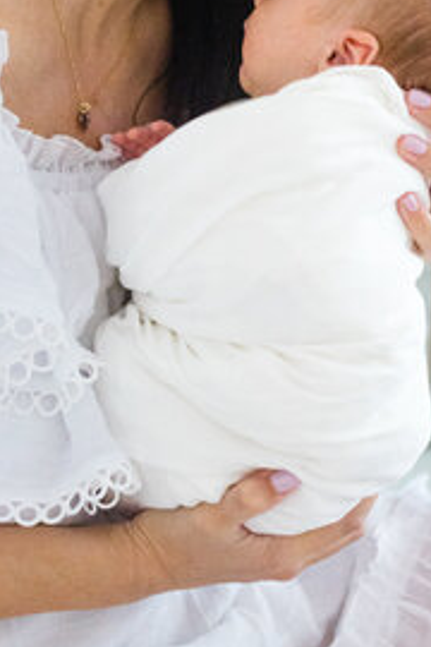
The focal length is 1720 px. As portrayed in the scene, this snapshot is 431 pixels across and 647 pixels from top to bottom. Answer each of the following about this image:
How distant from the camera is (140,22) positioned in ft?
4.62

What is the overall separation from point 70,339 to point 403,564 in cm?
36

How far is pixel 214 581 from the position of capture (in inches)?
45.1

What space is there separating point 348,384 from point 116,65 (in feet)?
1.37

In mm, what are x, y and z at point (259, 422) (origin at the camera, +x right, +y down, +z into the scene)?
(28, 61, 1075)

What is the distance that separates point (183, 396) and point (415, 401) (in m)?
0.15

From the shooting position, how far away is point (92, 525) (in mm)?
1159

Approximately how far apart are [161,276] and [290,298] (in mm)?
93

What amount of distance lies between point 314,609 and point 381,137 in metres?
0.38

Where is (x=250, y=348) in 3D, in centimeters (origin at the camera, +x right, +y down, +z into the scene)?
(2, 2, 108)

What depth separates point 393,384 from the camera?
1.09m

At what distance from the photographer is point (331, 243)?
1064 mm

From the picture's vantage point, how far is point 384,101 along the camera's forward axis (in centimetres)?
114

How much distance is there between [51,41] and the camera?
1.26 m

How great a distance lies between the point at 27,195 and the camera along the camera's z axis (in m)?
1.11

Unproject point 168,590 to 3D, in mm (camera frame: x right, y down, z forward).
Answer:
(-31, 177, 1166)

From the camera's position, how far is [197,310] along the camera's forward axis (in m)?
1.09

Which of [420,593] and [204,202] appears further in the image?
[420,593]

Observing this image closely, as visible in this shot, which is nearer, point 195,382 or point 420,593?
point 195,382

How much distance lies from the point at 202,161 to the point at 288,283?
0.34ft
